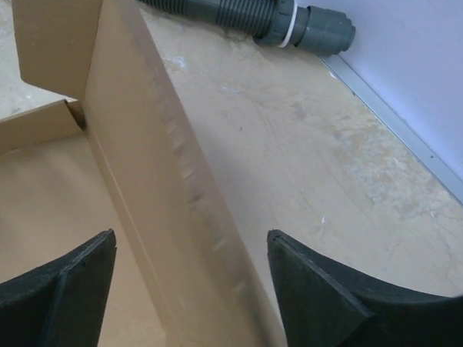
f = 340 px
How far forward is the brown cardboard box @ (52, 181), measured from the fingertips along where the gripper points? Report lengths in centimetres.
I'd say 17.0 centimetres.
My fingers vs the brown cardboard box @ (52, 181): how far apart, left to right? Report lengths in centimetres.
16.3 centimetres to the left or so.
